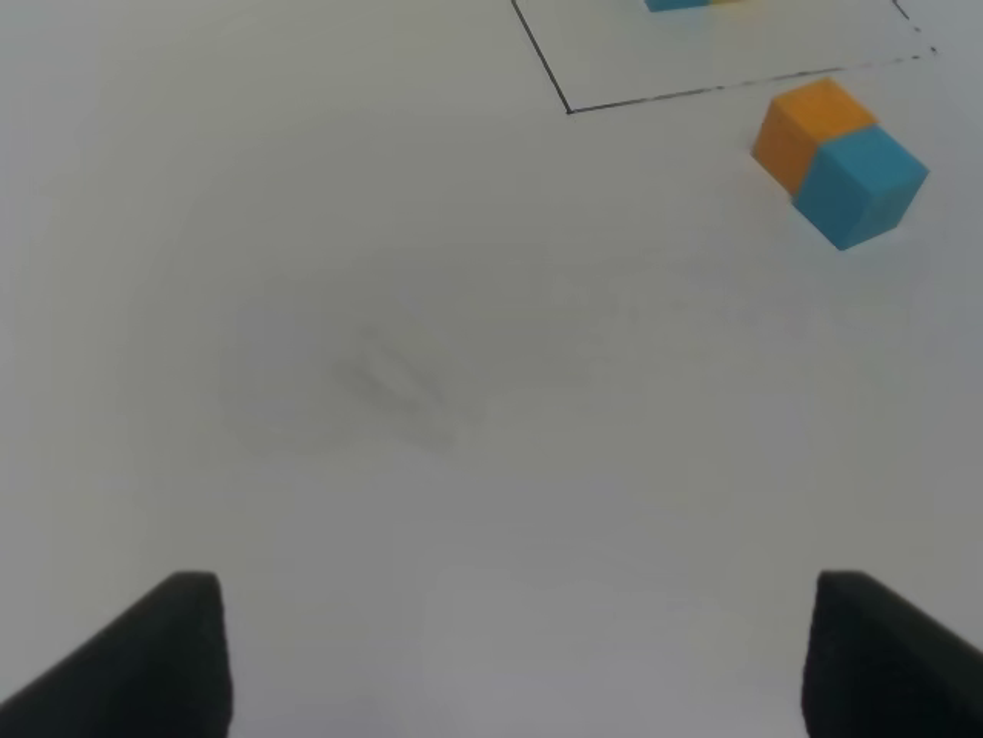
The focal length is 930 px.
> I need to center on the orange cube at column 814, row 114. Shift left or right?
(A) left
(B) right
B
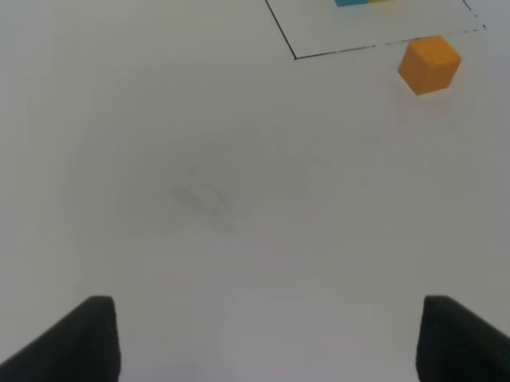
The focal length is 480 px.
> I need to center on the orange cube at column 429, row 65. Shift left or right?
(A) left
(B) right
B
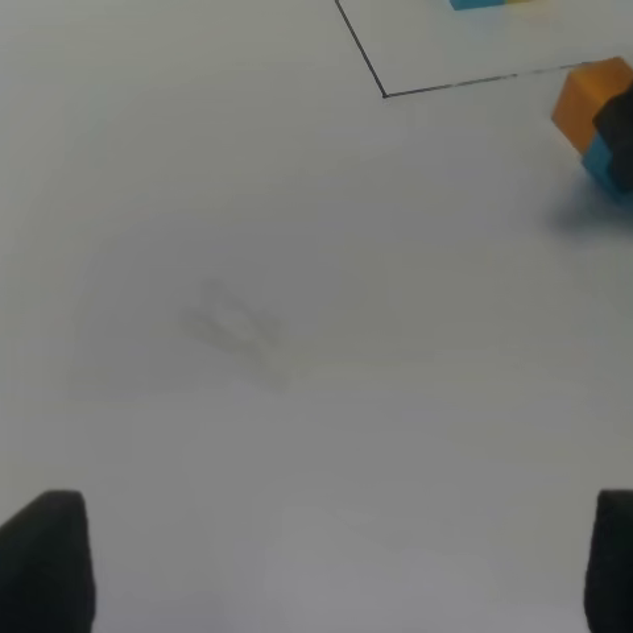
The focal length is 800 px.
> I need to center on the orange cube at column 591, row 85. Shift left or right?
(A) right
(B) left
A
